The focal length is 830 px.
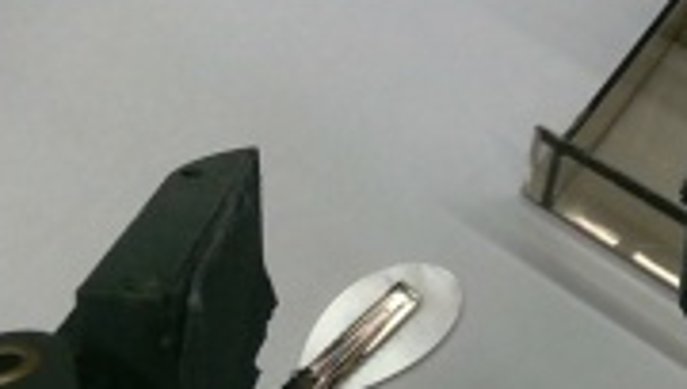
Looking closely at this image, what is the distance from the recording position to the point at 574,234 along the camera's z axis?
19.5cm

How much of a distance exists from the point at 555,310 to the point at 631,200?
0.033 m

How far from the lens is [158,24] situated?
0.237 m

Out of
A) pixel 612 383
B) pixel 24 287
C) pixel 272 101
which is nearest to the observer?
pixel 612 383

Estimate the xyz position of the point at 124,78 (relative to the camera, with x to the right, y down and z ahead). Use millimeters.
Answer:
(-58, -32, 227)

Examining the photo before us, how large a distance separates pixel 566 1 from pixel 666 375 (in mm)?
110

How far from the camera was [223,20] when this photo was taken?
0.236 meters

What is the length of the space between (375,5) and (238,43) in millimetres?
40

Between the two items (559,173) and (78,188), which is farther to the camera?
(78,188)

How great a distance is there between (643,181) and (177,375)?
0.530 ft

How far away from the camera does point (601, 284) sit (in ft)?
0.616

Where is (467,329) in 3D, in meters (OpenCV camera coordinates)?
(0.028, 0.030, 0.185)

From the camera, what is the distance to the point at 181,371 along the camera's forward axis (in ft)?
0.215

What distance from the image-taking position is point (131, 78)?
22.7 cm

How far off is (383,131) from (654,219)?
0.242ft

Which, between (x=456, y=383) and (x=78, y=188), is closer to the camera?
(x=456, y=383)

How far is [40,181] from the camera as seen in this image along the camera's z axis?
0.698 feet

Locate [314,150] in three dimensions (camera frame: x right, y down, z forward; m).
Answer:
(-0.007, -0.011, 0.212)

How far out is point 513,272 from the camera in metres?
0.191

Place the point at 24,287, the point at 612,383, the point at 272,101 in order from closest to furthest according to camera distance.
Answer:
1. the point at 612,383
2. the point at 24,287
3. the point at 272,101

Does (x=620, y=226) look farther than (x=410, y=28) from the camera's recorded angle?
No

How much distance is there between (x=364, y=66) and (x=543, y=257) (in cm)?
7.2

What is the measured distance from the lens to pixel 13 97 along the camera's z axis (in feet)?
0.744
